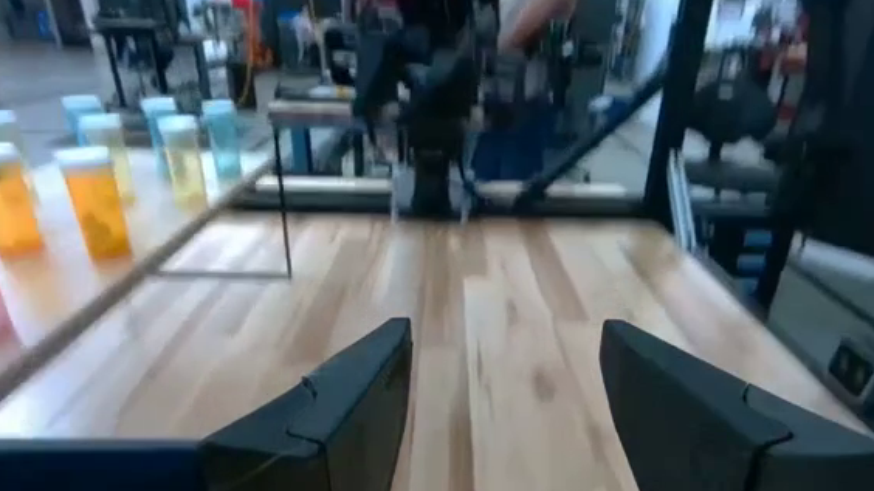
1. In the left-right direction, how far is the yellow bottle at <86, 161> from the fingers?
Left 22.0 cm
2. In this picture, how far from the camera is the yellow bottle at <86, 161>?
27.1 cm
